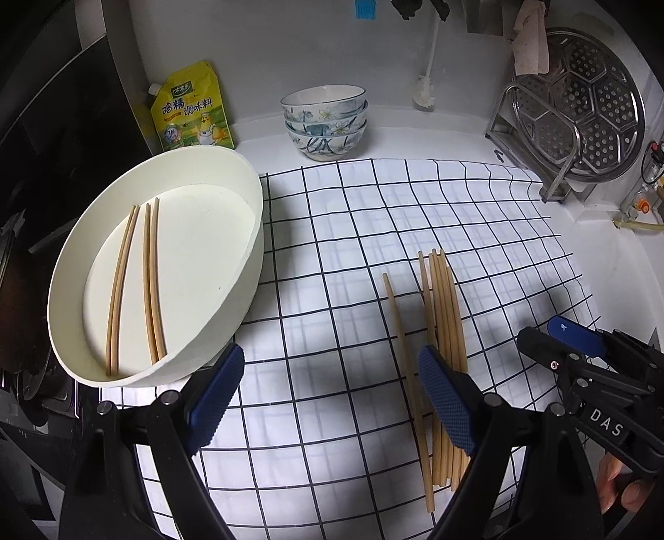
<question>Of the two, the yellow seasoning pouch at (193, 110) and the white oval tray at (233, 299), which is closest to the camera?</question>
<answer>white oval tray</answer>
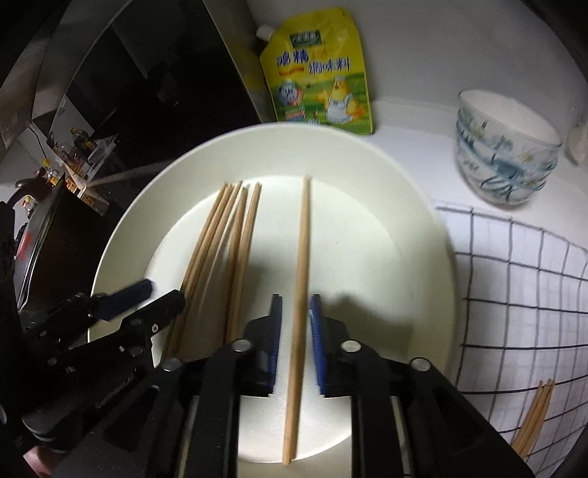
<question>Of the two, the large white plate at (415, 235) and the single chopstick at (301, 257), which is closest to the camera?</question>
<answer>large white plate</answer>
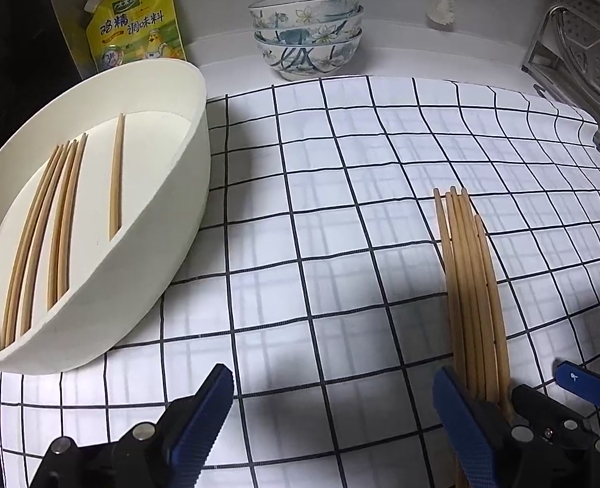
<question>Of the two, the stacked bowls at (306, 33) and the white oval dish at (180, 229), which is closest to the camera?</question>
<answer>white oval dish</answer>
